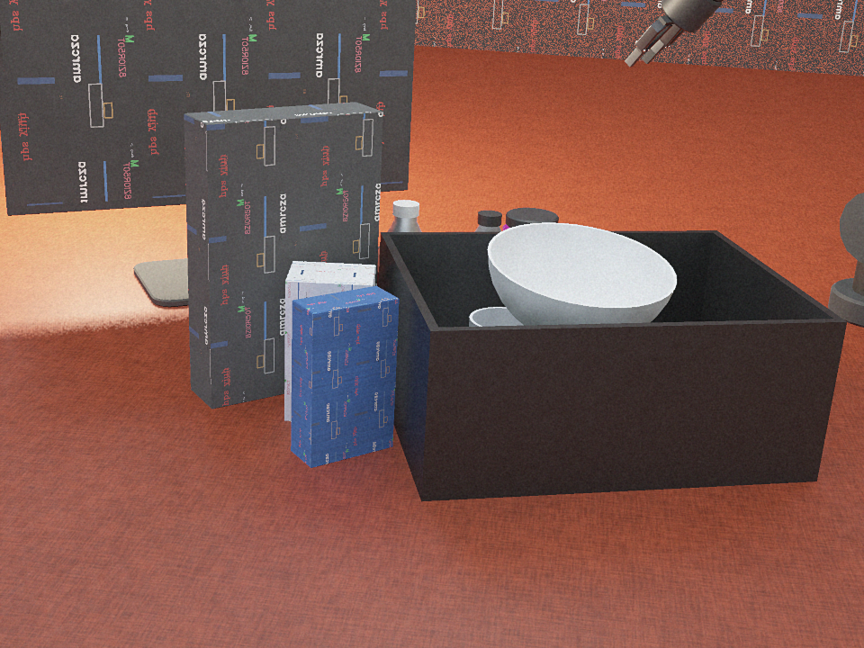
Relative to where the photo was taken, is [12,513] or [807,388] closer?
[12,513]

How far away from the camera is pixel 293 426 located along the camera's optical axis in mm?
1155

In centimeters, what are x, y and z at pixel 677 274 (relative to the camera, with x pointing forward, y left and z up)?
(138.2, -28.9, 5.8)

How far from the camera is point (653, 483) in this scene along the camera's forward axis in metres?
1.13

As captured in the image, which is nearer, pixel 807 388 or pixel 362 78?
pixel 807 388

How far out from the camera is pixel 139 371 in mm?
1335

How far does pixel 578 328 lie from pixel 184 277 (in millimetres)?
732

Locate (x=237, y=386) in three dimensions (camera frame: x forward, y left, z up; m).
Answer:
(1.259, 0.209, -0.067)

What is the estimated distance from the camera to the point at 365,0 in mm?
1578

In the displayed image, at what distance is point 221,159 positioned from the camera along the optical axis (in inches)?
45.77

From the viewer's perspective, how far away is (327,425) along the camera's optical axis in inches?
44.61

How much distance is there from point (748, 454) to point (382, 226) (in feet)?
3.04

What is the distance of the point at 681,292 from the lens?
4.566 feet

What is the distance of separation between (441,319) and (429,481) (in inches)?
11.90

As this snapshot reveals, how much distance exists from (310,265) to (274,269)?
0.04m

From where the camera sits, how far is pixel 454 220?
198.7 cm

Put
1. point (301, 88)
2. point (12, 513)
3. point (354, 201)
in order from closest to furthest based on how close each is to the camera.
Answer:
1. point (12, 513)
2. point (354, 201)
3. point (301, 88)
